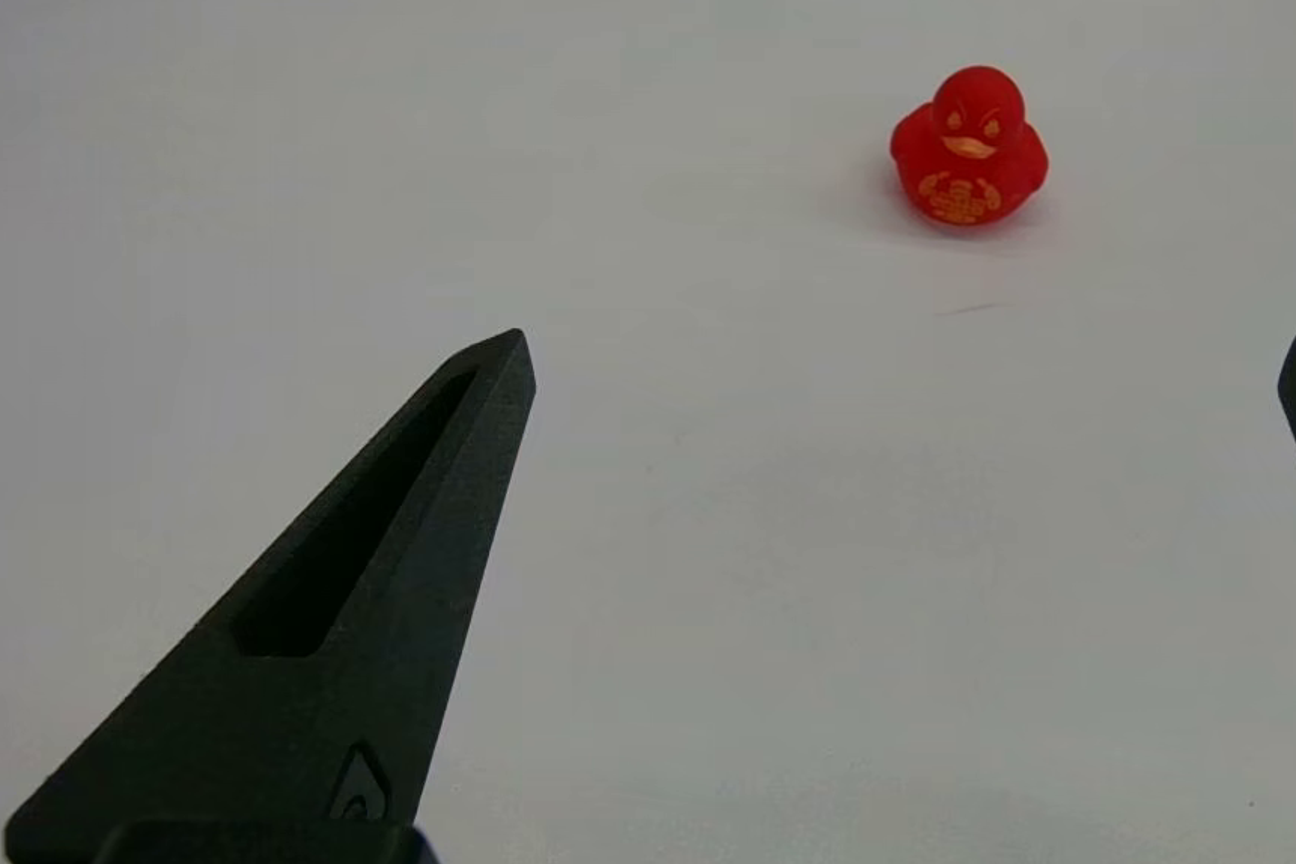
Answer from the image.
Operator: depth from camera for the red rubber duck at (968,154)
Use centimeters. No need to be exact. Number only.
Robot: 33
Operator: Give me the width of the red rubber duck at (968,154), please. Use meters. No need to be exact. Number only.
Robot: 0.05
